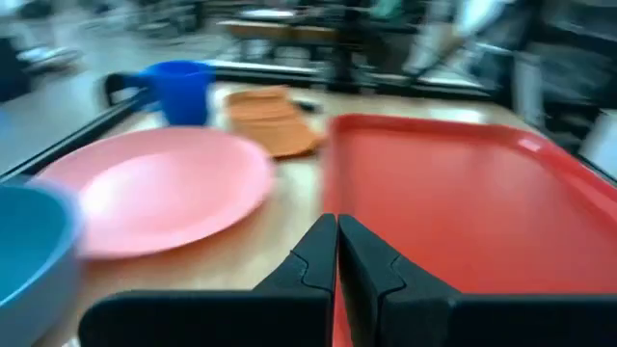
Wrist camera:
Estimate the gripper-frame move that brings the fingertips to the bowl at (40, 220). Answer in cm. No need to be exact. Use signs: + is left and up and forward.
(+21, -5, +11)
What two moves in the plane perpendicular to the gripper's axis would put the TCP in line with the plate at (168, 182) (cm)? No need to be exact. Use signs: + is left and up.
(+18, -8)
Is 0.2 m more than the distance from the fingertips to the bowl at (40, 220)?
no
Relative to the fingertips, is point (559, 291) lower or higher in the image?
lower
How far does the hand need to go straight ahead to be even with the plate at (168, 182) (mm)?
241
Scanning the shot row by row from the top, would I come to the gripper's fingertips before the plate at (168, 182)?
no
